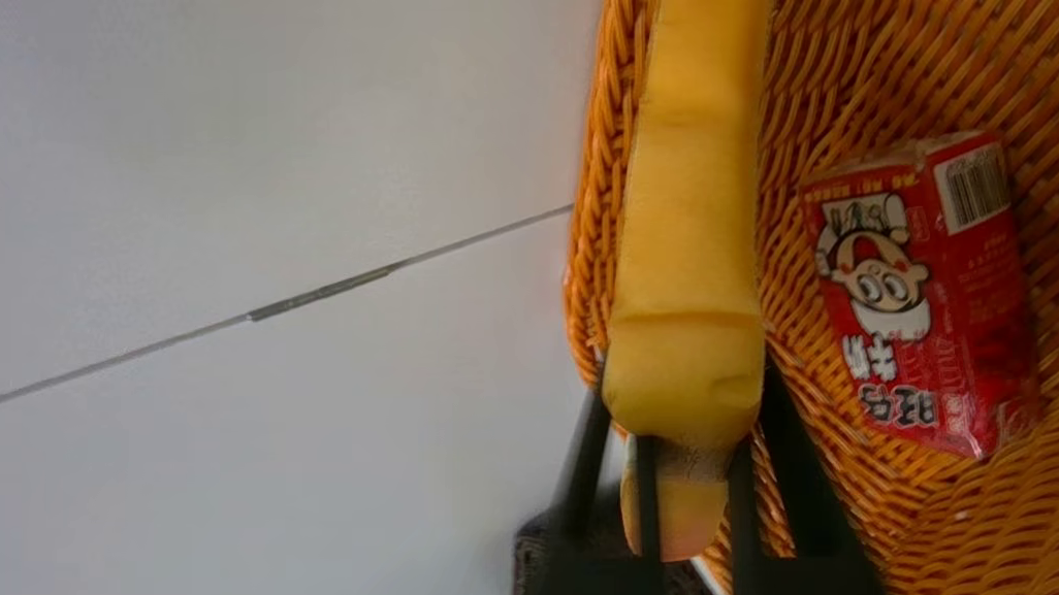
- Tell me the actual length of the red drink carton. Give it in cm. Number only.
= 9
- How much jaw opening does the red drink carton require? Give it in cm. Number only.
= 5
